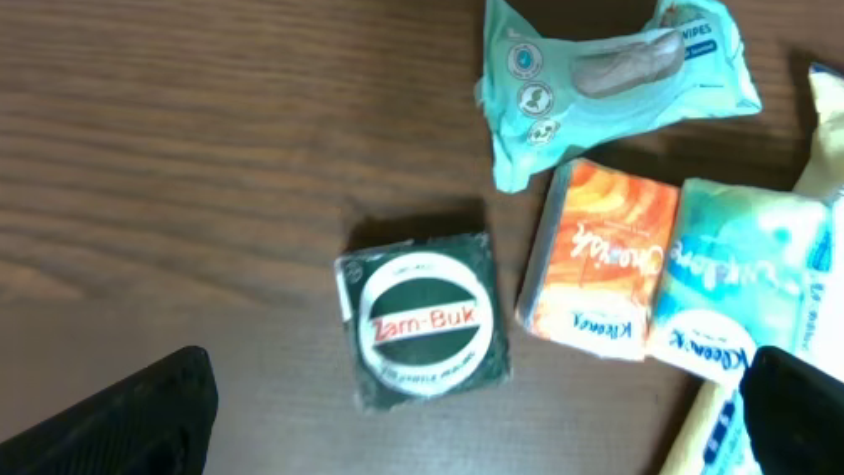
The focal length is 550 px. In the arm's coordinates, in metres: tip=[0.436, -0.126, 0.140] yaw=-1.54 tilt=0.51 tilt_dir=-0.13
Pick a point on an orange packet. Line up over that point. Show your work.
Orange packet: pixel (606, 227)
Spot straight below the gripper: (443, 286)
Offset right in the picture ~ 0.065 m
Offset up in the picture ~ 0.024 m
Picture right, in the arm's axes = (cos(yaw), sin(yaw)) = (cos(-1.54), sin(-1.54)) = (0.031, -1.000)
Picture up, in the arm's axes = (-sin(yaw), cos(yaw)) = (1.000, 0.031)
Move = offset right * picture right + offset up * picture up = 0.065 * (0.031, -1.000) + 0.024 * (1.000, 0.031) = (0.026, -0.064) m
Goal = tip + move = (0.436, -0.126) + (0.026, -0.064) = (0.462, -0.190) m
Distance to move = sqrt(0.026**2 + (-0.064)**2) = 0.069 m
Already lined up (within 0.02 m)? 0.069 >= 0.02, so no
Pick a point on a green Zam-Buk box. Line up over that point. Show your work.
Green Zam-Buk box: pixel (423, 319)
Spot straight below the gripper: (443, 286)
Offset right in the picture ~ -0.007 m
Offset up in the picture ~ -0.013 m
Picture right, in the arm's axes = (cos(yaw), sin(yaw)) = (cos(-1.54), sin(-1.54)) = (0.031, -1.000)
Picture up, in the arm's axes = (-sin(yaw), cos(yaw)) = (1.000, 0.031)
Move = offset right * picture right + offset up * picture up = -0.007 * (0.031, -1.000) + (-0.013) * (1.000, 0.031) = (-0.013, 0.007) m
Goal = tip + move = (0.436, -0.126) + (-0.013, 0.007) = (0.423, -0.119) m
Distance to move = sqrt((-0.013)**2 + 0.007**2) = 0.015 m
Already lined up (within 0.02 m)? 0.015 < 0.02, so yes
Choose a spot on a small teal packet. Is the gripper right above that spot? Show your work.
Small teal packet: pixel (573, 94)
Spot straight below the gripper: (443, 286)
Offset right in the picture ~ 0.048 m
Offset up in the picture ~ 0.076 m
Picture right, in the arm's axes = (cos(yaw), sin(yaw)) = (cos(-1.54), sin(-1.54)) = (0.031, -1.000)
Picture up, in the arm's axes = (-sin(yaw), cos(yaw)) = (1.000, 0.031)
Move = offset right * picture right + offset up * picture up = 0.048 * (0.031, -1.000) + 0.076 * (1.000, 0.031) = (0.077, -0.046) m
Goal = tip + move = (0.436, -0.126) + (0.077, -0.046) = (0.513, -0.172) m
Distance to move = sqrt(0.077**2 + (-0.046)**2) = 0.090 m
Lined up (within 0.02 m)? 0.090 >= 0.02, so no
